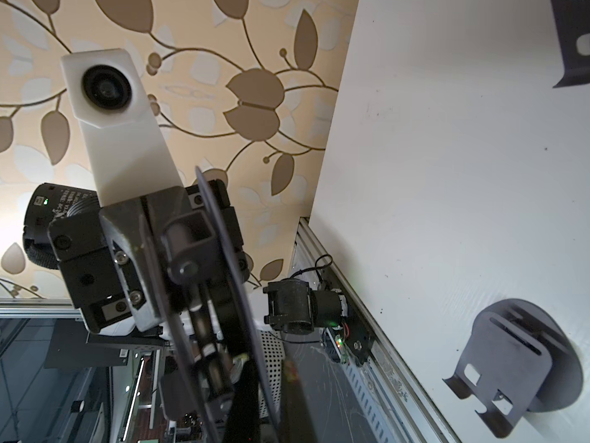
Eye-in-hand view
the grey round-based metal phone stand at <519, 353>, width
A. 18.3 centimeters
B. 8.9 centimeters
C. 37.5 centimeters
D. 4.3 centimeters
B
